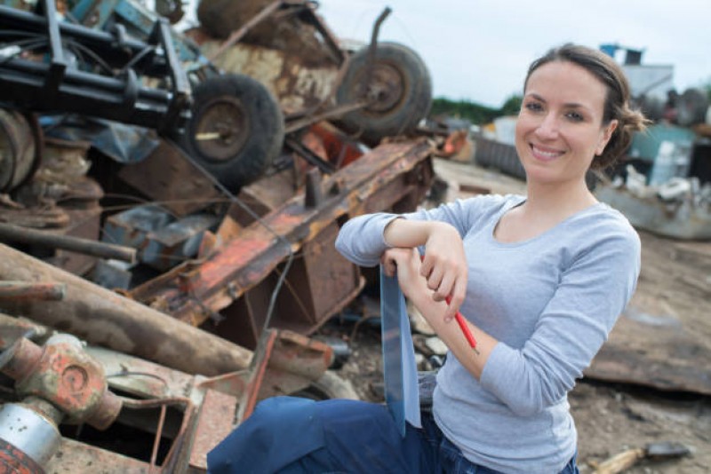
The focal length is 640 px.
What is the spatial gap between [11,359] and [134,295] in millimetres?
1573

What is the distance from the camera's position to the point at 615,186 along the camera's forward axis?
41.4ft

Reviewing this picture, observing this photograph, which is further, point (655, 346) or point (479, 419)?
point (655, 346)

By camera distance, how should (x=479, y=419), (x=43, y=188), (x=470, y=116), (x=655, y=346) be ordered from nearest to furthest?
1. (x=479, y=419)
2. (x=43, y=188)
3. (x=655, y=346)
4. (x=470, y=116)

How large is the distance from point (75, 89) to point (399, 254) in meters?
2.90

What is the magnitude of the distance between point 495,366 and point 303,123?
472cm

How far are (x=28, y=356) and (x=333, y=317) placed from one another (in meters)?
3.48

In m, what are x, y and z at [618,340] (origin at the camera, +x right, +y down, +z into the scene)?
(2.17, 0.86, 5.29)

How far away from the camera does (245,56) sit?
23.5ft

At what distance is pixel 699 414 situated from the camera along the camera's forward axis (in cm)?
433

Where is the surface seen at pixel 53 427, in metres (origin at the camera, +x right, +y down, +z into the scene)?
(-0.73, 0.46, 1.55)

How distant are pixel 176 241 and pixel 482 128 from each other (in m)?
22.7

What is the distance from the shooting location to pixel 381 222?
4.99ft

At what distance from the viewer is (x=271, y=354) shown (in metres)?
2.72

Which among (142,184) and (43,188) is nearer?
(43,188)

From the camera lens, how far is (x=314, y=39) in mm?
7426

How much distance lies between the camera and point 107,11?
5465 millimetres

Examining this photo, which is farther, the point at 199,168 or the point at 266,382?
the point at 199,168

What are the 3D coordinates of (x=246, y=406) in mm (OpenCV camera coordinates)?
(-411, 639, 2408)

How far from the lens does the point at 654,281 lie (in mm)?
8094

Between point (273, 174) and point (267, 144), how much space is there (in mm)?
462

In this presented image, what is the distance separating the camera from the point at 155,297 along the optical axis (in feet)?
10.1

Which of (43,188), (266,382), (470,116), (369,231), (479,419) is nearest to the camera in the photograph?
(479,419)
